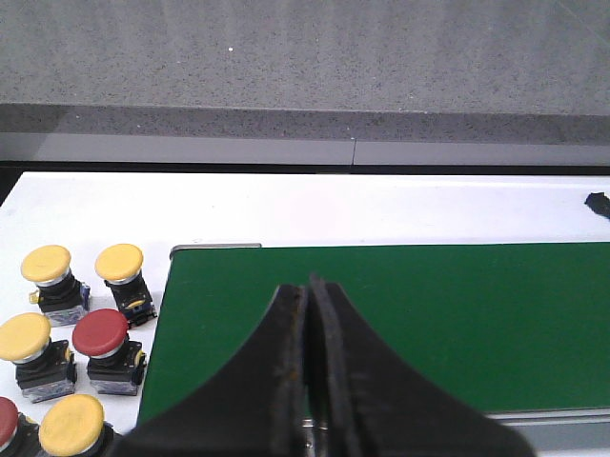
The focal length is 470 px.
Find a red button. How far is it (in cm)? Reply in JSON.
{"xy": [100, 332], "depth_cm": 33.9}
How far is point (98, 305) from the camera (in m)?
0.444
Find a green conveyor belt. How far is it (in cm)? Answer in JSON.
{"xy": [502, 323], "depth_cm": 36.0}
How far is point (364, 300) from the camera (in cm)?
37.2
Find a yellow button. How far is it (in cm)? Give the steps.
Position in the image: (71, 427)
Endpoints: (41, 425), (102, 425)
Span in pixels = 102 - 41 = 61 px
True span: about 3.7 cm
Distance = focal length * true span / span in pixels = 470 * 3.7 / 61 = 28.5 cm
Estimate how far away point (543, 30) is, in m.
0.715
